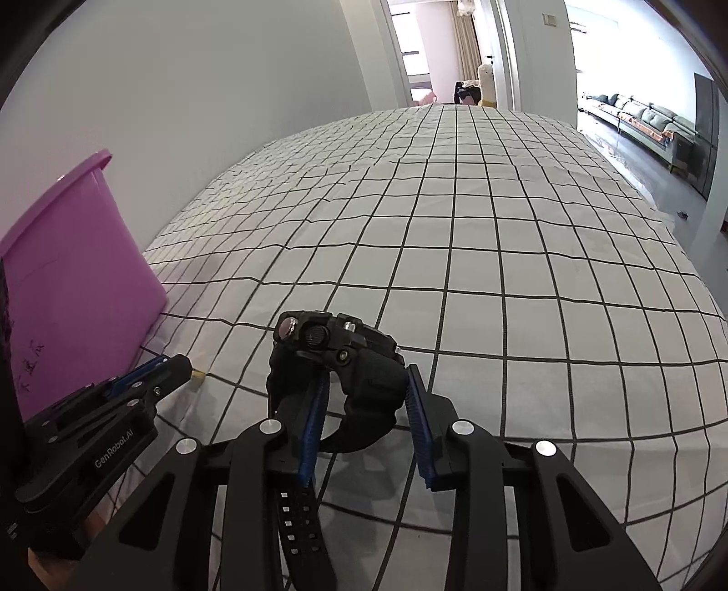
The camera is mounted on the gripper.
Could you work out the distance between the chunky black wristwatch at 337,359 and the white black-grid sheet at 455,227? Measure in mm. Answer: 181mm
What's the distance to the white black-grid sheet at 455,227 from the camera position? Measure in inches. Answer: 8.9in
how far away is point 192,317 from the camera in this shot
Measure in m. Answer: 0.232m
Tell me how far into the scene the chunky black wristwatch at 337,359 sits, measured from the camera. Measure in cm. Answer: 9.7cm
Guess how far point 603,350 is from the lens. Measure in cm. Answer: 12.2cm
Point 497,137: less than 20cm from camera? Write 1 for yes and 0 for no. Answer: 0
